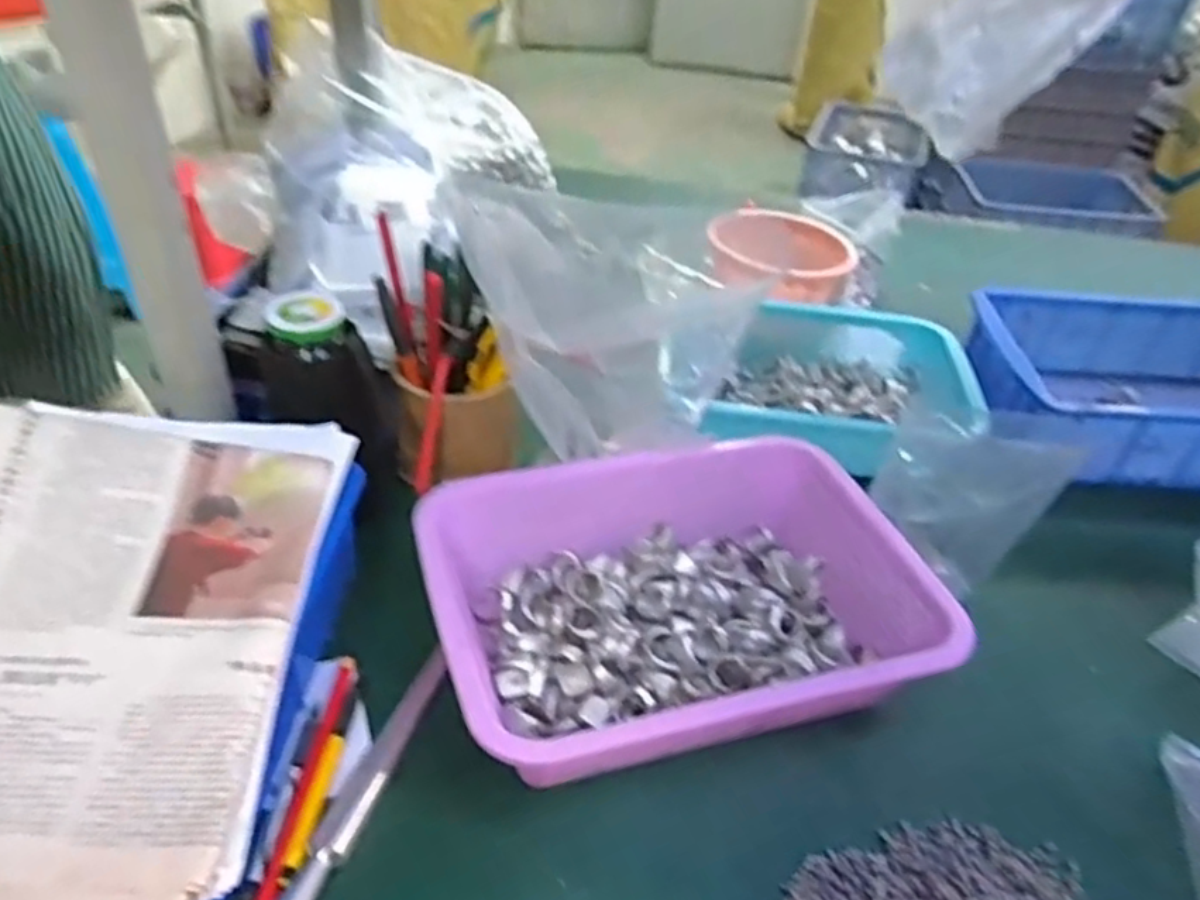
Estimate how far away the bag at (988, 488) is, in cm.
60.1
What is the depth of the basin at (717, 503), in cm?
55.0
